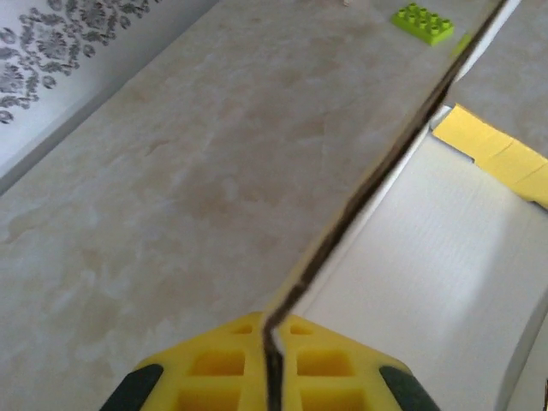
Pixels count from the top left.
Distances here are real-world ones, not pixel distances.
- Straight-line distance, the spot at pixel (350, 94) to the spot at pixel (97, 189)? Round it.
- Around 28 centimeters
- Does the camera see the green brick near (422, 23) at a greater distance than the spot at pixel (544, 125)?
- Yes
- What's the camera depth reading for the spot at pixel (97, 189)? Round it.
- Around 34 centimeters
- Can you tell how far the spot at pixel (391, 17) is from the camera? Round it.
- Around 39 centimeters
- Camera distance of the spot at pixel (350, 94)? Round it.
- Around 35 centimeters
- What's the depth of the spot at pixel (237, 207) in this frame? Round it.
- Around 30 centimeters
